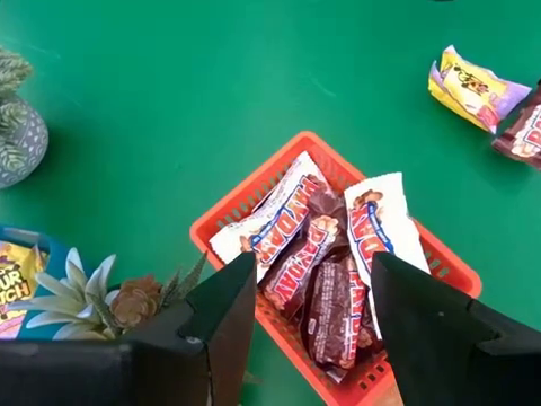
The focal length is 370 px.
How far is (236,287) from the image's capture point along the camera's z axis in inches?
3.17

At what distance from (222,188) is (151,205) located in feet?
0.22

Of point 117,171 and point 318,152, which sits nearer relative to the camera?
point 318,152

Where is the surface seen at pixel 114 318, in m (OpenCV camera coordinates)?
(-0.082, 0.061, 0.190)

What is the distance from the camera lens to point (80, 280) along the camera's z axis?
218mm

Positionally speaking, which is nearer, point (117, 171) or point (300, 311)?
point (300, 311)

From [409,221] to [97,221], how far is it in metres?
0.26

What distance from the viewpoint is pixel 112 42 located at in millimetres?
409

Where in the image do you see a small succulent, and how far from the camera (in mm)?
(96,298), 196 mm

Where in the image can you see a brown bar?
(540, 112)

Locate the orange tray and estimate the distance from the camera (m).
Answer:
(242, 214), 0.268 m

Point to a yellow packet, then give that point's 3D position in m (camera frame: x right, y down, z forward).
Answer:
(472, 88), at (0.164, -0.093, 0.296)

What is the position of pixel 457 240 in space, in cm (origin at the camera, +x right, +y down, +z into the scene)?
(14.2, 2.9, 27.8)

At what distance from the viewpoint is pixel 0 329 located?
0.27 meters

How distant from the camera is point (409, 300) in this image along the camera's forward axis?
0.08 meters

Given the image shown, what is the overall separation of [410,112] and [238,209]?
0.18 metres

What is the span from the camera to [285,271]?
0.25 m

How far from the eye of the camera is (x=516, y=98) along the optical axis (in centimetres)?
30.3

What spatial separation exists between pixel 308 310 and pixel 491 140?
0.694ft

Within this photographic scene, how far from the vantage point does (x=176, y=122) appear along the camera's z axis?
35.6 centimetres

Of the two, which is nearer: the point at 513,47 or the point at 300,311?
the point at 300,311
